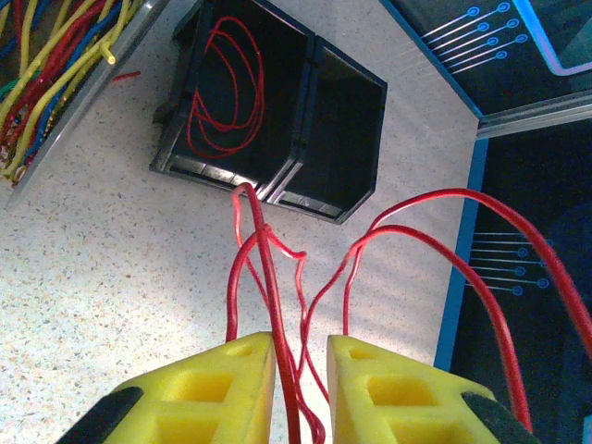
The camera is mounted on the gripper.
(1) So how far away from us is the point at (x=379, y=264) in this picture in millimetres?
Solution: 552
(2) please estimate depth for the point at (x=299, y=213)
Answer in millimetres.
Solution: 458
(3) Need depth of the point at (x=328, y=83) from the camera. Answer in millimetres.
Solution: 451
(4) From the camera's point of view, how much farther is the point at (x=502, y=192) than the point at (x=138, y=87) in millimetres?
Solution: 400
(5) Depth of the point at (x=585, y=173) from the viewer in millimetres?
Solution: 640
